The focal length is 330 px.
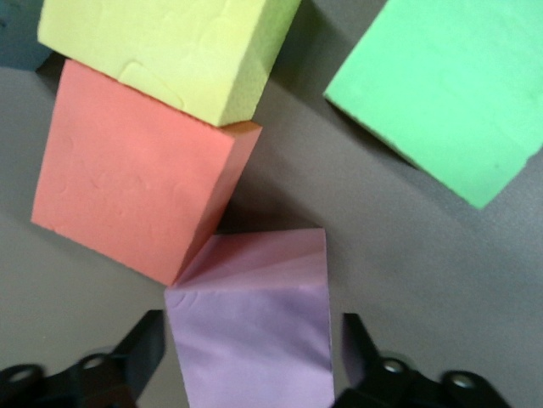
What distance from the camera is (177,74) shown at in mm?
100

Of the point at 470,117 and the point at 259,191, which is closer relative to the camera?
the point at 470,117

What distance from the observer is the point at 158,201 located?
11.4 centimetres

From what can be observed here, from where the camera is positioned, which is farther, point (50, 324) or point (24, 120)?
point (50, 324)

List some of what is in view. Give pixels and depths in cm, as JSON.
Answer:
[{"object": "pink block", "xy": [136, 170], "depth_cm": 11.1}]

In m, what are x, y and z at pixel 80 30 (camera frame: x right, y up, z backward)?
(-0.060, 0.055, -0.100)

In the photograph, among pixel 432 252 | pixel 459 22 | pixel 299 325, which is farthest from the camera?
pixel 432 252

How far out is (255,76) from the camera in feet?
0.412

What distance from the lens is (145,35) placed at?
0.322 feet

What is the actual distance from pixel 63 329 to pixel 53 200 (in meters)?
0.137

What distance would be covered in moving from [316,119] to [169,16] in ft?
0.262

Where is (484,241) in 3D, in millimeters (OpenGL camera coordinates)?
(105, -17, -163)

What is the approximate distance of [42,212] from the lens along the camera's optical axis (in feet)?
0.395

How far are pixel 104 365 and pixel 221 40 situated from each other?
108 mm

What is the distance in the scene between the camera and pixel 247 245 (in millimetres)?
158

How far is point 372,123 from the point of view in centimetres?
9.7

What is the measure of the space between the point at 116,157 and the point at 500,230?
6.86 inches

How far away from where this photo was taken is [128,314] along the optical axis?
7.99 inches
